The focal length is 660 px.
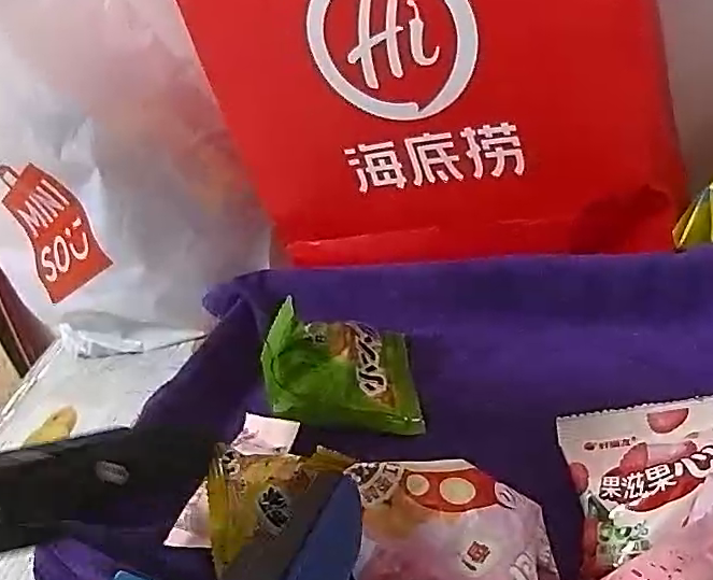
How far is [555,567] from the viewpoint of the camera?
0.646 ft

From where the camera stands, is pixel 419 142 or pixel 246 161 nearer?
pixel 419 142

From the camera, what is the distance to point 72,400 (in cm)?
45.8

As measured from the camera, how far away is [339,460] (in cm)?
21.3

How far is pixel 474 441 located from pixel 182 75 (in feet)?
0.966

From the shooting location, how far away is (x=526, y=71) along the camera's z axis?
0.890 feet

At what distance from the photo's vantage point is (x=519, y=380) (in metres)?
0.293

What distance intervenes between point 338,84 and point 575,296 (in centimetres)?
15.5

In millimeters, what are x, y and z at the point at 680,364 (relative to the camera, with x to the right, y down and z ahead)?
(136, 32, 256)

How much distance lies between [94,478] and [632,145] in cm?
25.0

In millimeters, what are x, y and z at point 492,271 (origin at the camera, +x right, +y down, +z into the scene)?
(67, -9, 323)

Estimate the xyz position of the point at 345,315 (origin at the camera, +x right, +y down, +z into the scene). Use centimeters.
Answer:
(-0.6, 1.4, 37.5)

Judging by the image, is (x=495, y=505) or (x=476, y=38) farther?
(x=476, y=38)

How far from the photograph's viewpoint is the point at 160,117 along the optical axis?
389 mm

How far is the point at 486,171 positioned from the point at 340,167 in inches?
3.17

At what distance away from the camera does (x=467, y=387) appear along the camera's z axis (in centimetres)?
30.4

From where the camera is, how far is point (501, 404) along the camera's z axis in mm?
287

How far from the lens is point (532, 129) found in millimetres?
286

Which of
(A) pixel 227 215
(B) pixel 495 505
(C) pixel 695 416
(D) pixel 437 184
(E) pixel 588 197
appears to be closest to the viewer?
(B) pixel 495 505

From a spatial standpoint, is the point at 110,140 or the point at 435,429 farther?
the point at 110,140

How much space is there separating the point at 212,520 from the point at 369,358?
0.350ft

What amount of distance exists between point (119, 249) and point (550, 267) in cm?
26.3

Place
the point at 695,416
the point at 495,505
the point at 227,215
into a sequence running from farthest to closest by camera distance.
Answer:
the point at 227,215
the point at 695,416
the point at 495,505
